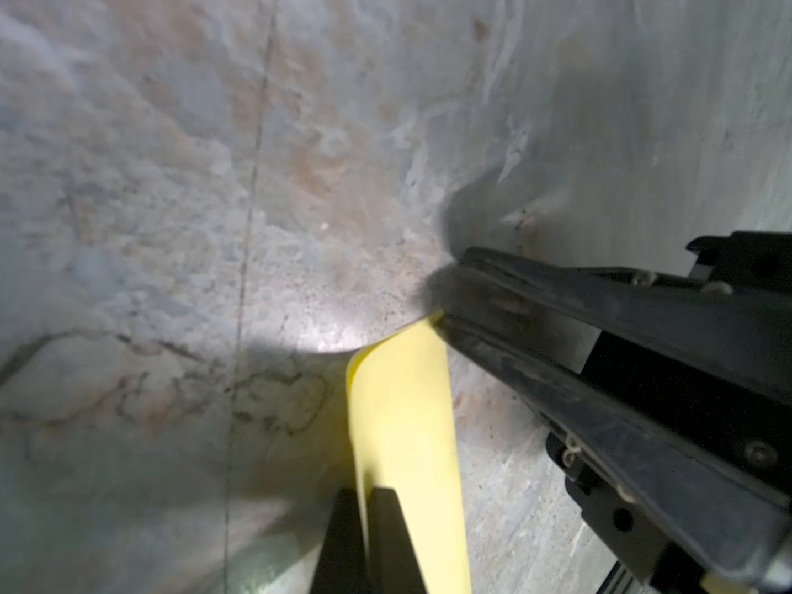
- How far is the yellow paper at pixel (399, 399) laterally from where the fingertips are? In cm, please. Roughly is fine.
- right by 1 cm
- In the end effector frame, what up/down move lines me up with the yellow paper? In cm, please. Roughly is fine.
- up by 2 cm
